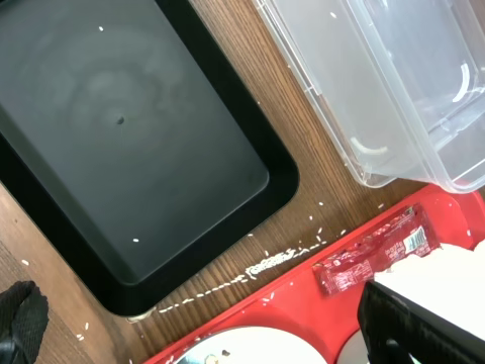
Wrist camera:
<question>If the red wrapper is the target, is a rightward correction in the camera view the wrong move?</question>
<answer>no</answer>
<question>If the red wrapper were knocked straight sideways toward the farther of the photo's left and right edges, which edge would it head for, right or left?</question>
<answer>left</answer>
